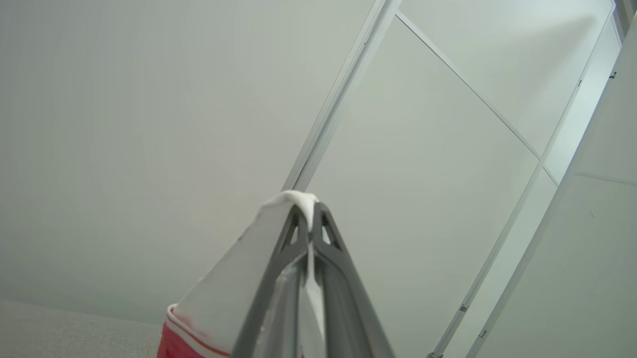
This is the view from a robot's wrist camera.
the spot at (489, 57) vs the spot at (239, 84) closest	the spot at (239, 84)
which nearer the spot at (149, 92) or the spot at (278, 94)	the spot at (149, 92)
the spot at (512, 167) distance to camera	104.3 centimetres
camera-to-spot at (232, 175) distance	62.9 centimetres
